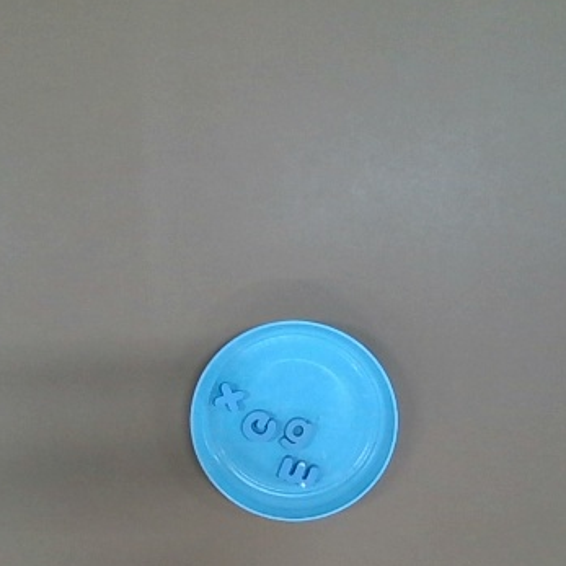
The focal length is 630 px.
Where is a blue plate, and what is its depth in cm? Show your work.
Location: (296, 413)
Opposite edges: (191, 421), (397, 421)
Apparent size = 397 - 191 = 206 px
Real size ≈ 19.7 cm
Depth = focal length · real size / apparent size = 630 · 19.7 / 206 = 60.2 cm
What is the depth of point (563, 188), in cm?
58.0
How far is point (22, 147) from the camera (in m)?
0.58
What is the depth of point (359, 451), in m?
0.62
